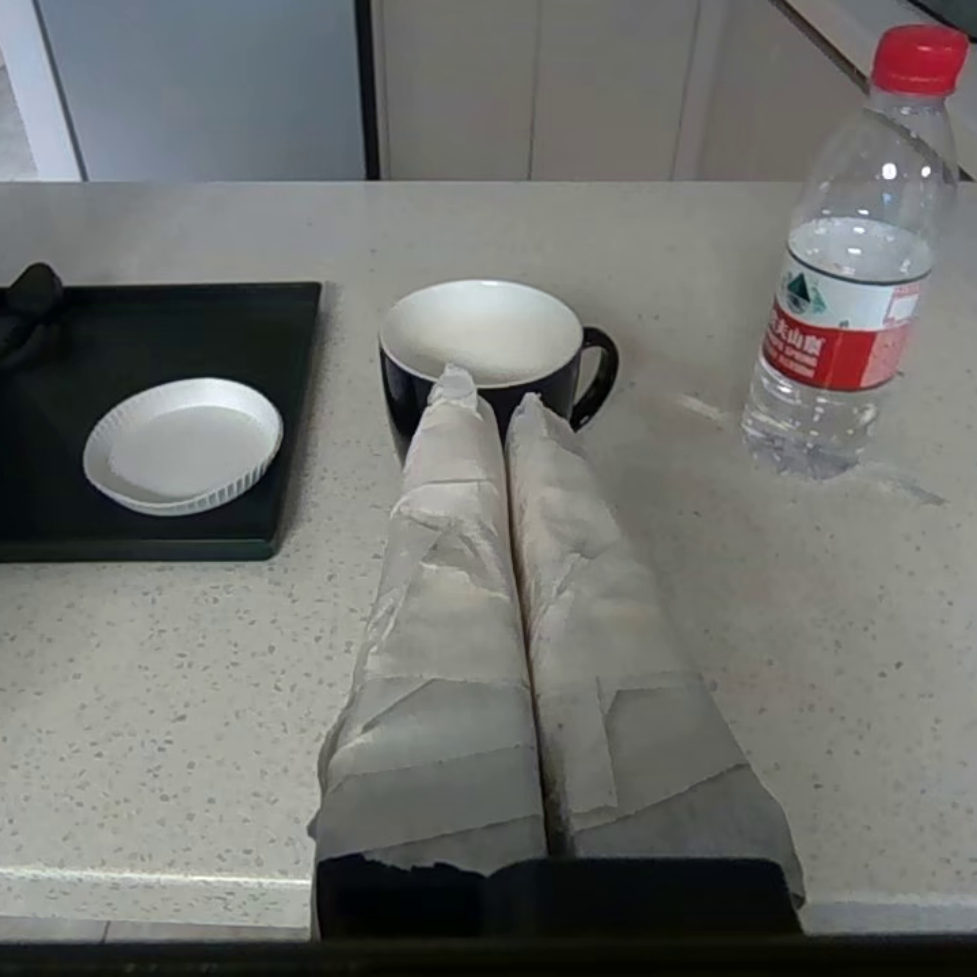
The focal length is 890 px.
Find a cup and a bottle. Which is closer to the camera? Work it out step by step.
Cup: at (497, 327), depth ≈ 41.8 cm
Bottle: at (884, 185), depth ≈ 35.1 cm
Compare the depths: 35.1 < 41.8
Answer: bottle
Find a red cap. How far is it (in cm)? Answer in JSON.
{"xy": [919, 56], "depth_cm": 32.2}
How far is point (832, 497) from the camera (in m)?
0.437
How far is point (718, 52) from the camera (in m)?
1.663
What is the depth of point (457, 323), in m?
0.418
